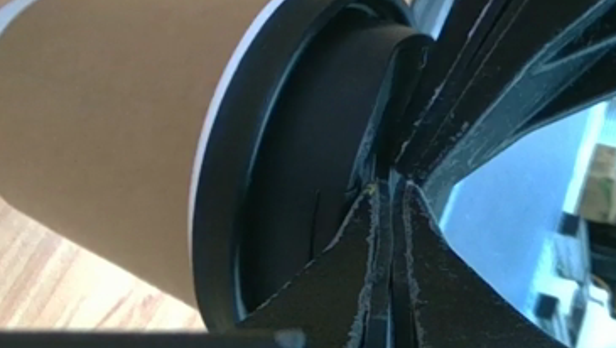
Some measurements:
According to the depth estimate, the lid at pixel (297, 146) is 137mm from the camera.
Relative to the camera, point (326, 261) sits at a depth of 101mm.
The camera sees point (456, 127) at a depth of 140mm.
